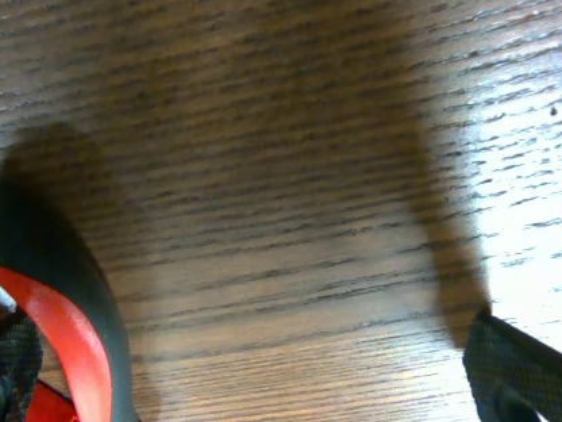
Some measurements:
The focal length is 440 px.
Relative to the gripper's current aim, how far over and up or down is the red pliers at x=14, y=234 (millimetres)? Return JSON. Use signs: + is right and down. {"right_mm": -39, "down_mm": -33}
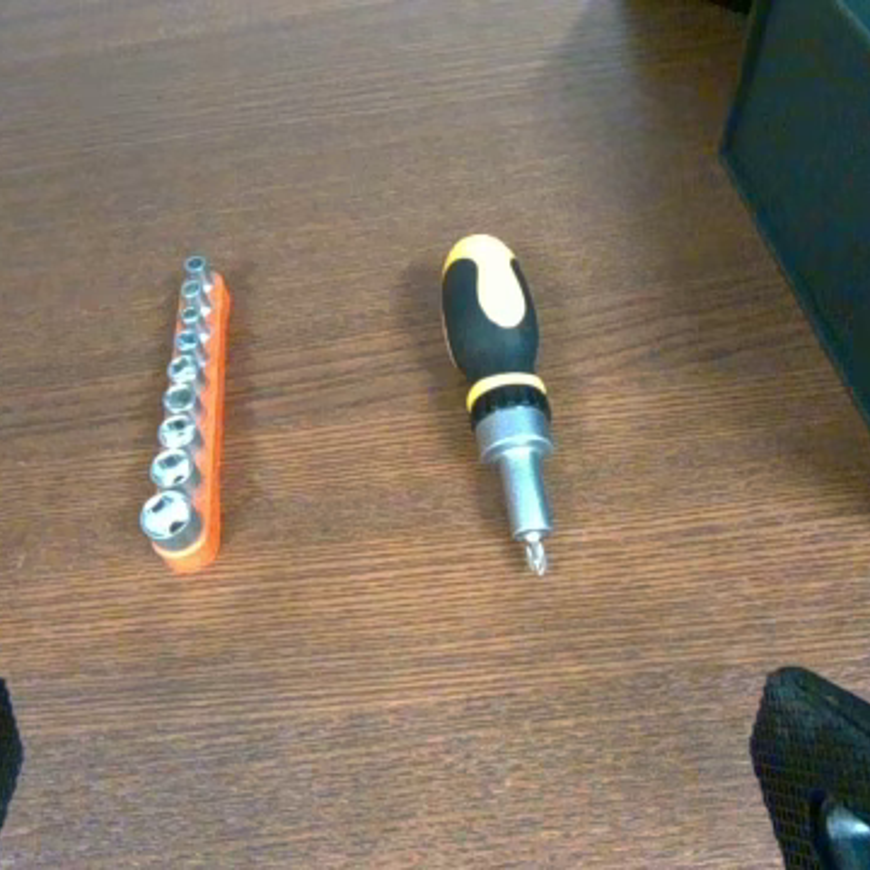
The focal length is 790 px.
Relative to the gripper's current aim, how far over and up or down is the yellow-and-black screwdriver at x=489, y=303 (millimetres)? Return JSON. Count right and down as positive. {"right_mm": 32, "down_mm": -1}
